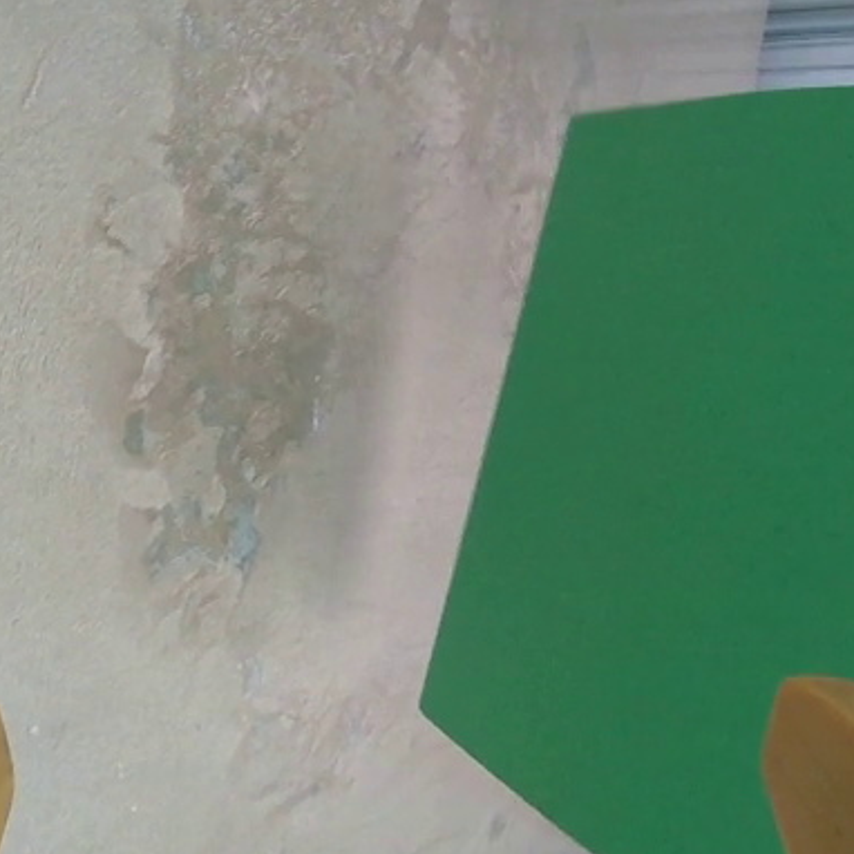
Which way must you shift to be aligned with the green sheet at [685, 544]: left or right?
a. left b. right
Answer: b.
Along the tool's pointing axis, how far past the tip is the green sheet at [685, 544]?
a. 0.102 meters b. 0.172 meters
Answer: a.
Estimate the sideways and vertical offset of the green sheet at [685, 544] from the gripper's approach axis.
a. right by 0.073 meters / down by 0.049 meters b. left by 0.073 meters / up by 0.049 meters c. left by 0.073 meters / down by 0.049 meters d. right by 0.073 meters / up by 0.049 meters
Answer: a.
